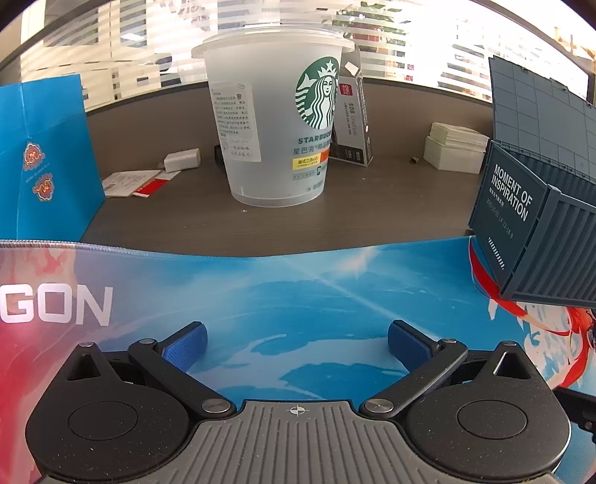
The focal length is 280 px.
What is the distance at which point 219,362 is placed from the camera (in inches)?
5.61

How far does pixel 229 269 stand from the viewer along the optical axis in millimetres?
201

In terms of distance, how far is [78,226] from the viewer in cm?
24.6

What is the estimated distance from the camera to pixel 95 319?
0.15 metres

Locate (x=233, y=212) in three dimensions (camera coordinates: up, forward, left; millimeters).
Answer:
(46, 280, 67)

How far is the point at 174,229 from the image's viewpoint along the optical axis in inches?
10.16

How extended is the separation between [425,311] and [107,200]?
1.343ft

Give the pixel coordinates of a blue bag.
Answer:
(41, 160)

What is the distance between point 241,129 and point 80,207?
0.715ft

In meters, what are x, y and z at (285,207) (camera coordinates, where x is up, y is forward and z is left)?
(0.052, 0.286, 0.014)

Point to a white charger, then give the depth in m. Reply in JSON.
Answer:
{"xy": [183, 160], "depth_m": 0.380}

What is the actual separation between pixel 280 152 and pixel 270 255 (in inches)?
3.90

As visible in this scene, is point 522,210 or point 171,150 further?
point 171,150

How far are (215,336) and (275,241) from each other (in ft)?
0.35

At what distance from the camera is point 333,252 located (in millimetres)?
221

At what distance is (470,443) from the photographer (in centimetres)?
4.1

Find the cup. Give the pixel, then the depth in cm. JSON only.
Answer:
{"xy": [278, 123], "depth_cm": 22.6}

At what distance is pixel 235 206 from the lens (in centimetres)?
29.1

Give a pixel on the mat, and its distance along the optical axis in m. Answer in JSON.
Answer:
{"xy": [298, 290], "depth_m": 0.187}

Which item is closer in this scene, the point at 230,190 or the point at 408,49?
the point at 230,190

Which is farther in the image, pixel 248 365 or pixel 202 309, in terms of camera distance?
pixel 202 309

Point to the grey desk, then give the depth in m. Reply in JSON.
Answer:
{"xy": [261, 223], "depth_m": 0.262}

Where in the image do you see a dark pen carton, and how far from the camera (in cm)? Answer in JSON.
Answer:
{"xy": [354, 123], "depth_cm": 32.9}
